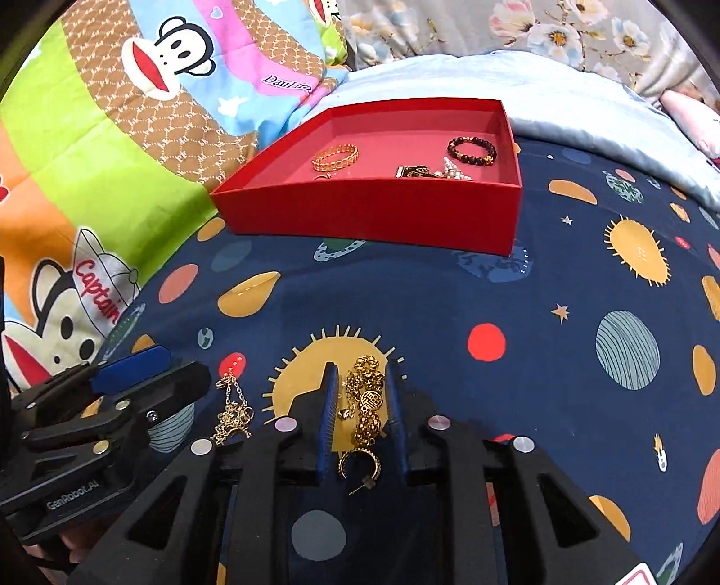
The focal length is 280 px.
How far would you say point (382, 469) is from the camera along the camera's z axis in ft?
0.332

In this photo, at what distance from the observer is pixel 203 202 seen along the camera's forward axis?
291 millimetres

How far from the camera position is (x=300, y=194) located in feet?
0.571

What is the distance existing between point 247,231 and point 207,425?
17.1cm

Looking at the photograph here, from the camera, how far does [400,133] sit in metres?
0.313

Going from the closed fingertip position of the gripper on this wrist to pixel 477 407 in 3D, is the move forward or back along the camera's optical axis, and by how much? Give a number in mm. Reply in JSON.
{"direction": "back", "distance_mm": 21}

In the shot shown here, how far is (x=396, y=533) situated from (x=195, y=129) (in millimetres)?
485

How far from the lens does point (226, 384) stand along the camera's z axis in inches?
5.60

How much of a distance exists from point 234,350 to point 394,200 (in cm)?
13.1

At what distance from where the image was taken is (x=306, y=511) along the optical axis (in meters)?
0.093

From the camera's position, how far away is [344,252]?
188mm

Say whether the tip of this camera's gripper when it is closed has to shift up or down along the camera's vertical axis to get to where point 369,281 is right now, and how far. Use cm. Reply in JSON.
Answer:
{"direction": "up", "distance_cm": 4.9}

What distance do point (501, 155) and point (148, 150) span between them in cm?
42.7

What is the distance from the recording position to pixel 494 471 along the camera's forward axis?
63 millimetres

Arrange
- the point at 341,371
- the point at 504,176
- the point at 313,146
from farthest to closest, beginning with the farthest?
the point at 313,146 → the point at 504,176 → the point at 341,371

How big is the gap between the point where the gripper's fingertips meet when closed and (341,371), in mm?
13

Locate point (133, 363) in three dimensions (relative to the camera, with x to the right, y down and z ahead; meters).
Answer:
(-0.138, 0.036, 0.124)

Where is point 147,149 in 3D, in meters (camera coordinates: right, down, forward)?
(-0.286, -0.207, 0.246)

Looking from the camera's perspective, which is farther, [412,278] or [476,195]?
[412,278]

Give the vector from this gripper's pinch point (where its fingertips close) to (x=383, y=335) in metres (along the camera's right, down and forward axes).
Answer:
(0.010, -0.020, 0.013)

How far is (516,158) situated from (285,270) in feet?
0.562

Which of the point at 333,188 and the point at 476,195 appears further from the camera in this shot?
the point at 333,188

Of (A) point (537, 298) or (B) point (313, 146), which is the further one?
(B) point (313, 146)

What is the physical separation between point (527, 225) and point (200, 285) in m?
0.257

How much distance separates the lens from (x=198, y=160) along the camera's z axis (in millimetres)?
299

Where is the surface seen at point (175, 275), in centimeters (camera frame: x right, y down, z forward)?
(-18.3, -2.7, 22.9)

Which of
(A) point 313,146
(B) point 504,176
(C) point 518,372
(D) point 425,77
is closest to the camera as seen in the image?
(C) point 518,372
